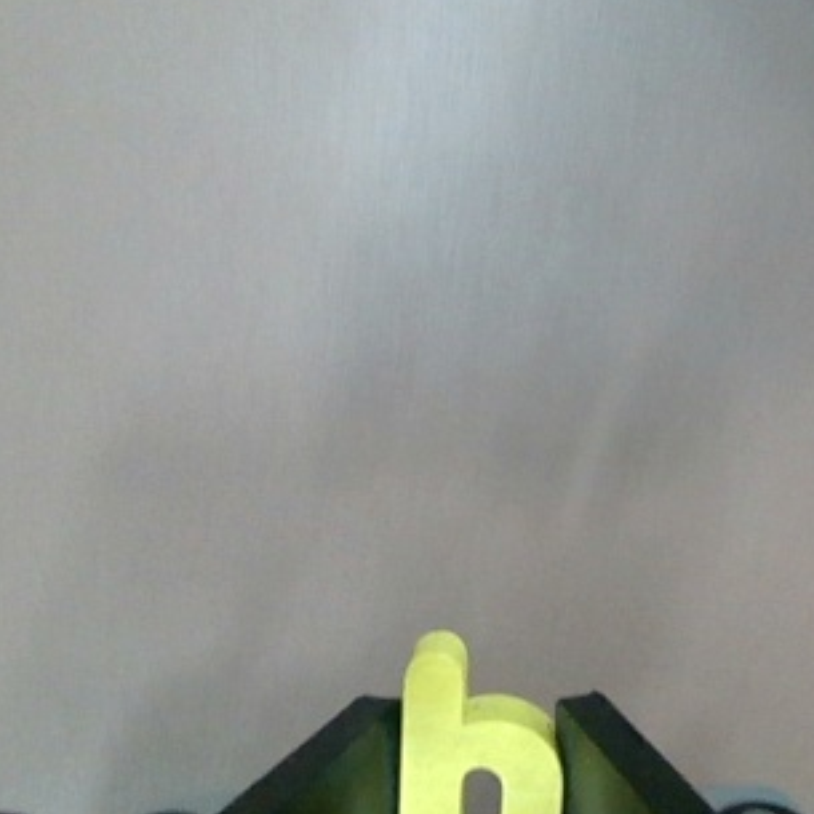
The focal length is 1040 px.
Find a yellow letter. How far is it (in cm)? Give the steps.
Pixel: (457, 735)
Edges: (401, 756), (558, 763)
Size in pixels = sqrt((558 - 401)^2 + (763 - 756)^2) = 157 px
True size ≈ 2.1 cm
Depth = focal length * true size / size in pixels = 1040 * 2.1 / 157 = 13.9 cm
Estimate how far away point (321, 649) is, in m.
0.217
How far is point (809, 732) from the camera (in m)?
0.232
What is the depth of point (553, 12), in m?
0.223
